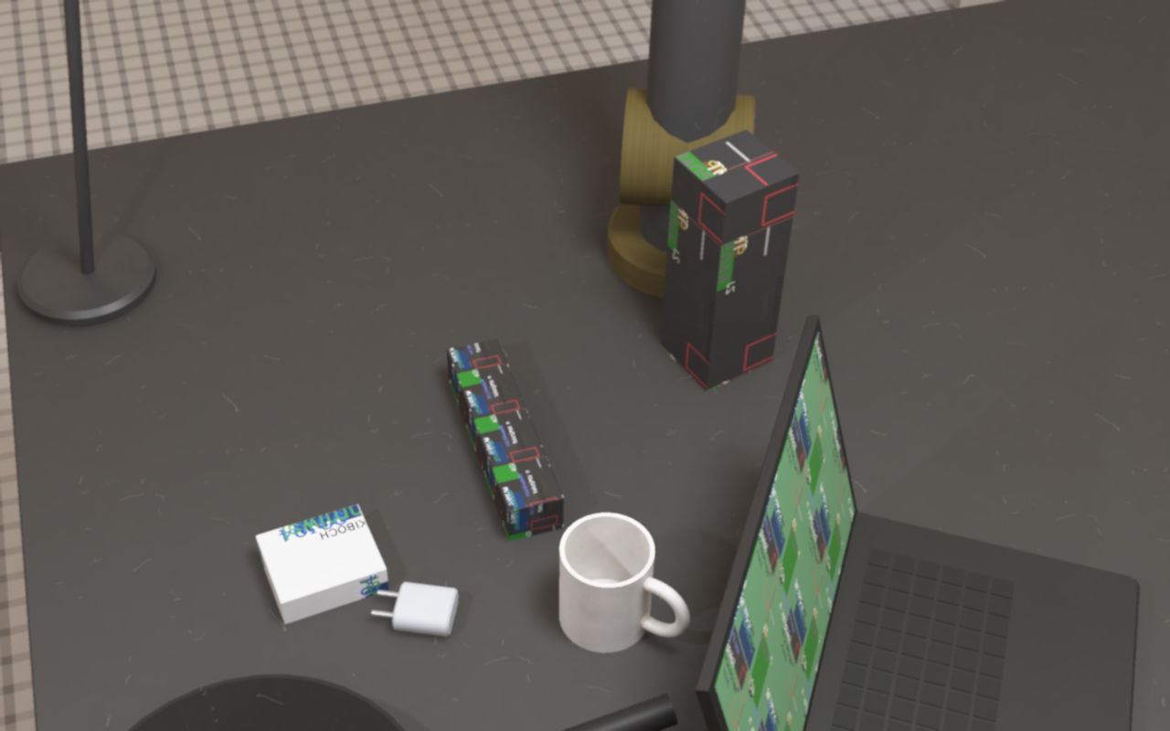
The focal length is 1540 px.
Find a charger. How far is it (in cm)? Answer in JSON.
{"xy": [421, 609], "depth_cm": 114.6}
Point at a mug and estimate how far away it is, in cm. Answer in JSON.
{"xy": [617, 604], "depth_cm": 110.5}
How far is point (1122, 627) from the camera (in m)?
1.156
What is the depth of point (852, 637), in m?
1.143
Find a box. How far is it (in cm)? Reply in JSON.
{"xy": [322, 563], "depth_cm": 116.6}
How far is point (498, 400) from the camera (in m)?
1.278
